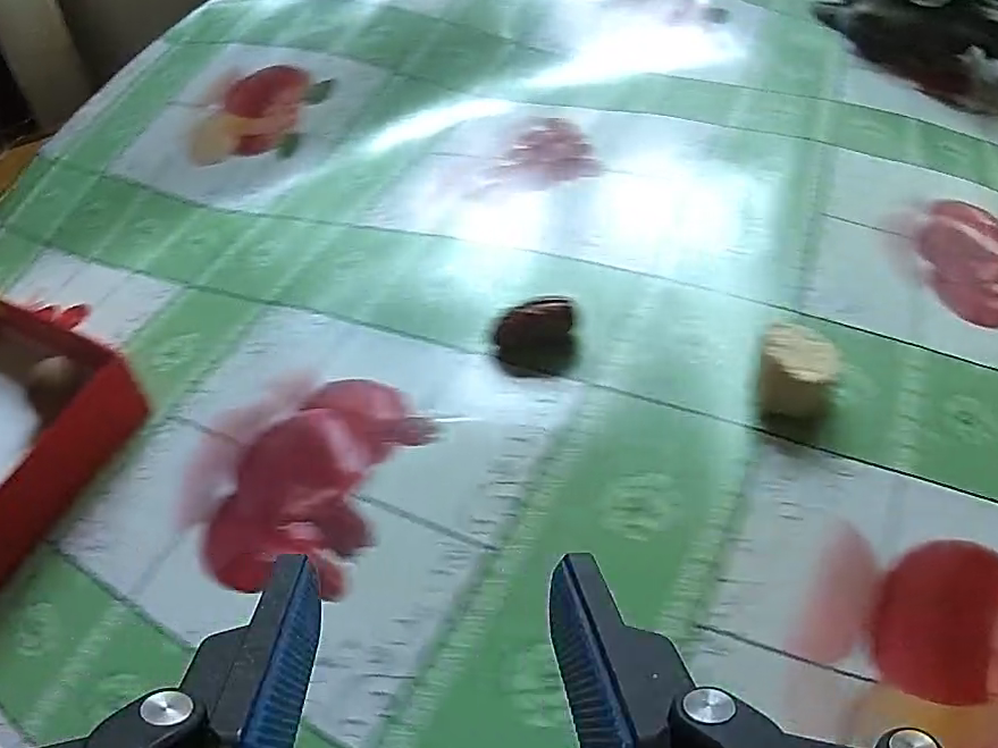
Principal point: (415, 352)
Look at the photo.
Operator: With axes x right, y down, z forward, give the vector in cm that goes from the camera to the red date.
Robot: [3.9, -2.3, 23.9]
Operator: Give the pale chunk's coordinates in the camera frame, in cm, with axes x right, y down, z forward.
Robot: [11.3, -0.7, 19.1]
